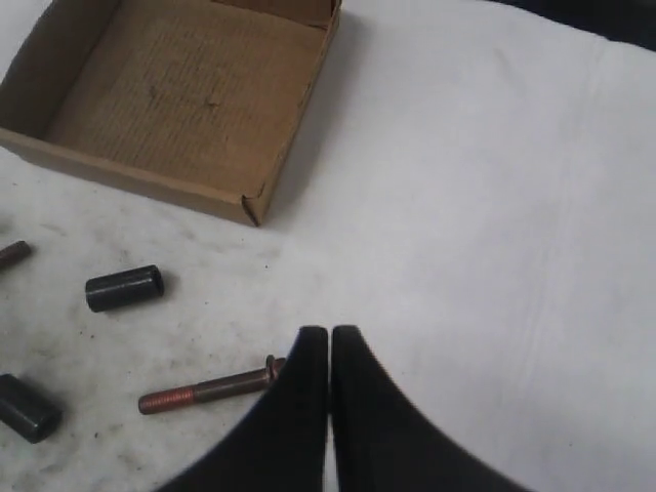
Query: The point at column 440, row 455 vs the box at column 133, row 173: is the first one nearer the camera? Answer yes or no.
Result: Yes.
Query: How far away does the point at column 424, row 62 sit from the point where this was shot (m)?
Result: 0.317 m, roughly.
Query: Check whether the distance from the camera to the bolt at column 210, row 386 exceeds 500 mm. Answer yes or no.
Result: No.
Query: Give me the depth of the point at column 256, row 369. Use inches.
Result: I'd say 9.7 in.
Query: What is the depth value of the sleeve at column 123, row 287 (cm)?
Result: 25.5 cm from the camera.
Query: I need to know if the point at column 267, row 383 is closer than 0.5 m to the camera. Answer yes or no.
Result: Yes.
